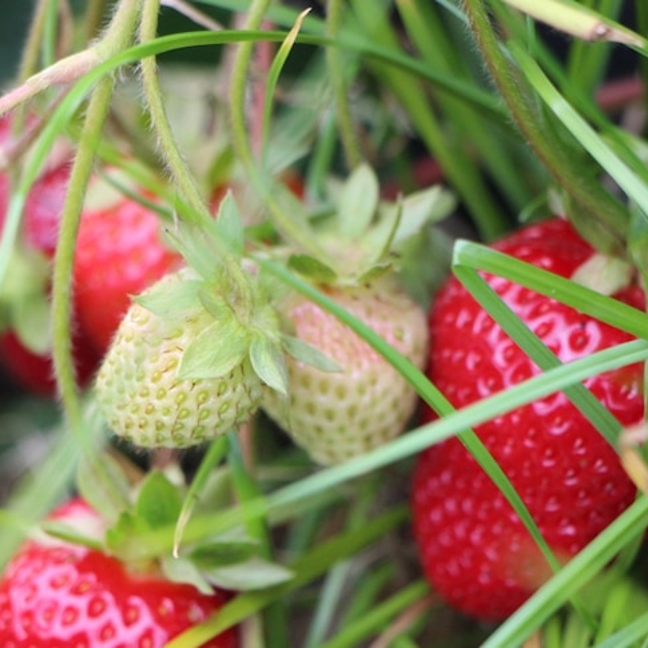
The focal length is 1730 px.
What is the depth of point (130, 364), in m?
0.157
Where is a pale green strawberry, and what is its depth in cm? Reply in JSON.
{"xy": [358, 377], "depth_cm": 17.0}
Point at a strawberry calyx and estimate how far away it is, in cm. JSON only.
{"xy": [366, 230], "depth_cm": 17.9}
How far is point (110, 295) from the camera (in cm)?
19.3
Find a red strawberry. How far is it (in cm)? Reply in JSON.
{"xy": [532, 436], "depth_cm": 16.9}
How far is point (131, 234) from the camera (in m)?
0.192
